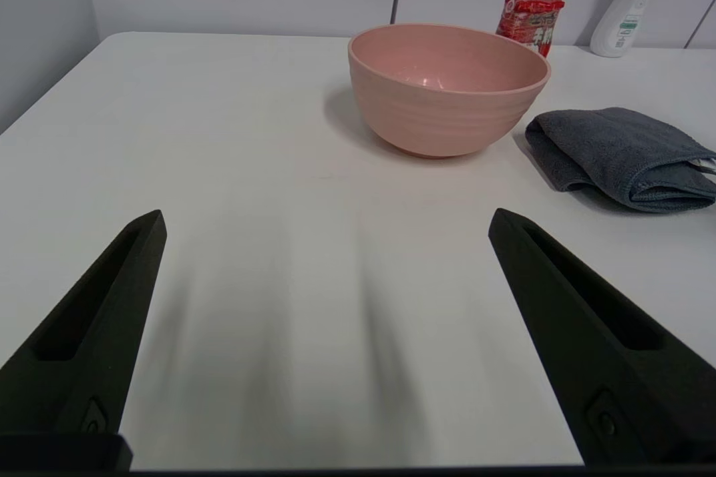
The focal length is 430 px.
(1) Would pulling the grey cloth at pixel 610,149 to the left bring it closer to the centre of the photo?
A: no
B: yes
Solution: B: yes
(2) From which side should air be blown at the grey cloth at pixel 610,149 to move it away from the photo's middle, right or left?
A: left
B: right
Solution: A: left
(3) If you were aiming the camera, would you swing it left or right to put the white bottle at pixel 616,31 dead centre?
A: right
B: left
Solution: A: right
